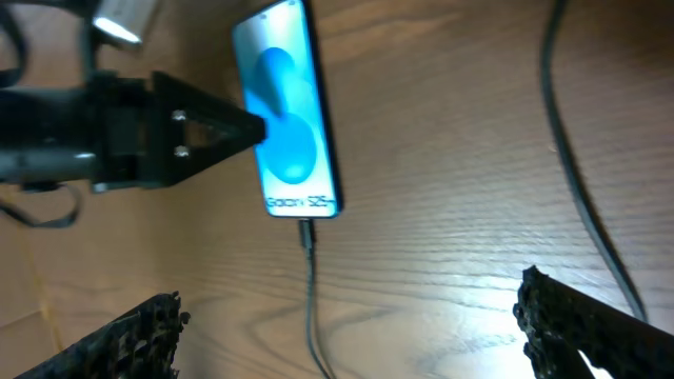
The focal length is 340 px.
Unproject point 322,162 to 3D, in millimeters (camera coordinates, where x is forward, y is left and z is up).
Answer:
(248, 8, 18)

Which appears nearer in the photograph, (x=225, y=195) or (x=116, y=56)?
(x=225, y=195)

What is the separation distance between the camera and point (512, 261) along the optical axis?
19.9 cm

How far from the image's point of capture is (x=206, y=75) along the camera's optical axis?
1.010 ft

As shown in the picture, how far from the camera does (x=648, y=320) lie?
170 millimetres

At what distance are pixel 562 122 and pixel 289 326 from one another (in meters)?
0.273

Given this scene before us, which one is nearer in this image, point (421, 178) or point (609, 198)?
point (609, 198)

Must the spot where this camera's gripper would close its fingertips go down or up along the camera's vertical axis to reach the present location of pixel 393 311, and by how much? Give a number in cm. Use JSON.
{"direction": "down", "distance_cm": 5.7}

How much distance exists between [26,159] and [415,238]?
0.757 ft

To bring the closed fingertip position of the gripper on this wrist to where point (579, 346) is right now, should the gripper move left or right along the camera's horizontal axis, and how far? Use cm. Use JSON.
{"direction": "right", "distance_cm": 5.0}

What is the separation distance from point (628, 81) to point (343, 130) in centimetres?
15.5

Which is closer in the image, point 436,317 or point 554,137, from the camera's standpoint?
point 554,137

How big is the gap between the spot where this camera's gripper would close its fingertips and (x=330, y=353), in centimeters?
23.4

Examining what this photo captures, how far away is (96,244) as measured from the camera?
20.98 inches

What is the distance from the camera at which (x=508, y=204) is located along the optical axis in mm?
194

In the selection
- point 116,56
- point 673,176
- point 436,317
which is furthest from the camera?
point 116,56

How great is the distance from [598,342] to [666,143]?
143mm

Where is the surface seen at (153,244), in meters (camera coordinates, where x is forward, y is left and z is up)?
(0.431, 0.229, -0.072)

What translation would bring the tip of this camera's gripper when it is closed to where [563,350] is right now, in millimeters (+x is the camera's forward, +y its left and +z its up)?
(-18, -53, -2)

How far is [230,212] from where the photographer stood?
332 millimetres

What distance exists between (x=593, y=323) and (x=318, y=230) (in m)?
0.220

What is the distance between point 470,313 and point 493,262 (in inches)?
1.58

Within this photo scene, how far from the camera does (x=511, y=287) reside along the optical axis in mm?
203

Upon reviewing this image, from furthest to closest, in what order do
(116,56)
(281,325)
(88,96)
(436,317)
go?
(116,56) → (281,325) → (436,317) → (88,96)

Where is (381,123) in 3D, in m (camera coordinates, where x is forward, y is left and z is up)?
(0.226, -0.031, 0.043)

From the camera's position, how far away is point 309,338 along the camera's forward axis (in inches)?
12.23

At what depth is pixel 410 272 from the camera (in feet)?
0.781
